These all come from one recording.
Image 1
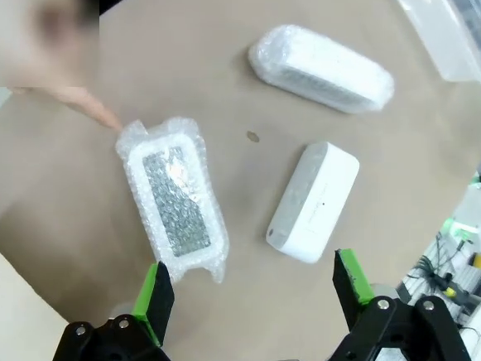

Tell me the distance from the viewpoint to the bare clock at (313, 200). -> 12.4in.
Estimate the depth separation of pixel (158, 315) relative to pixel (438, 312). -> 1.3in.
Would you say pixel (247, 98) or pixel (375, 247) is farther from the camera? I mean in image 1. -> Pixel (375, 247).
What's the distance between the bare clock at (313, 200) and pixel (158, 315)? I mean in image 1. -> 9.2in.
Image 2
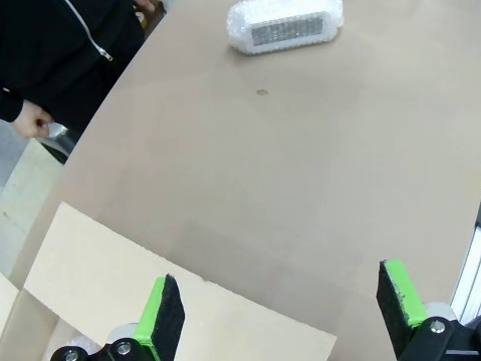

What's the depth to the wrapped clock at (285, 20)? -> 19.1in.
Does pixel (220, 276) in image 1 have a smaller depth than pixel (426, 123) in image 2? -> Yes.
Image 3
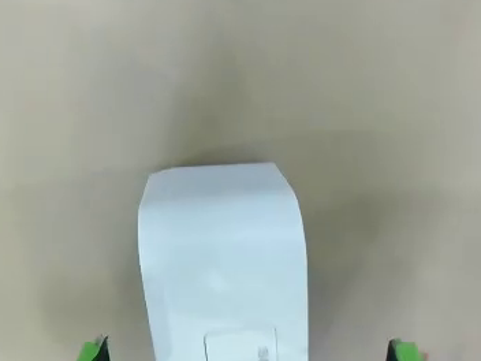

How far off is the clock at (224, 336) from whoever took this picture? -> 5.4in.
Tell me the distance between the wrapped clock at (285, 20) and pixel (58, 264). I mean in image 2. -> 17.3in.
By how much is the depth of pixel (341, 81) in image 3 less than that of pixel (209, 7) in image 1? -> 5.8in.
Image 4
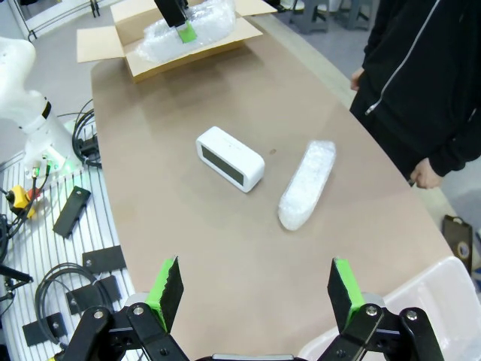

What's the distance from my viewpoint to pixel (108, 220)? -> 25.9in.
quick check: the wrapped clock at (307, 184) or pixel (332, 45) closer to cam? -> The wrapped clock at (307, 184).
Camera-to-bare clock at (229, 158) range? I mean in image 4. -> 18.9in.
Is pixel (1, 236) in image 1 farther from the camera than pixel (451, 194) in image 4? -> No.
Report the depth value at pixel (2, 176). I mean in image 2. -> 64.4in.
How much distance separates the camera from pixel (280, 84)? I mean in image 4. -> 26.7in.
